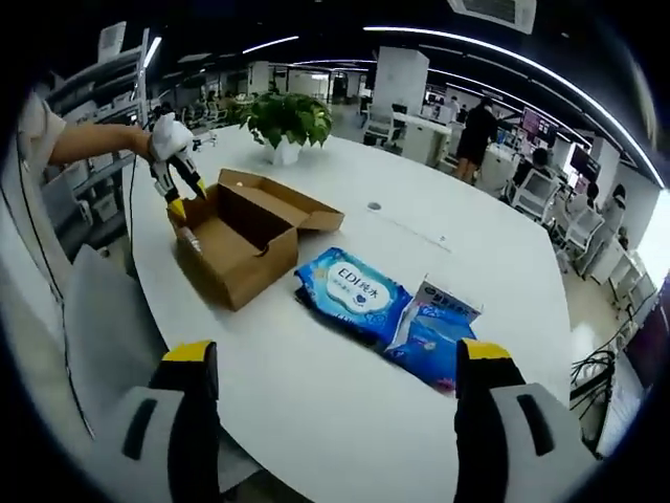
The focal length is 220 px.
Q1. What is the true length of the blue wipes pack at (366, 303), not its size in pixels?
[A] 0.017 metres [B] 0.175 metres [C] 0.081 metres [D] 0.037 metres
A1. [B]

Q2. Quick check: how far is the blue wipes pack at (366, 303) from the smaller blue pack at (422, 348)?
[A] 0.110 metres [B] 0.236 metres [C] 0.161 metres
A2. [A]

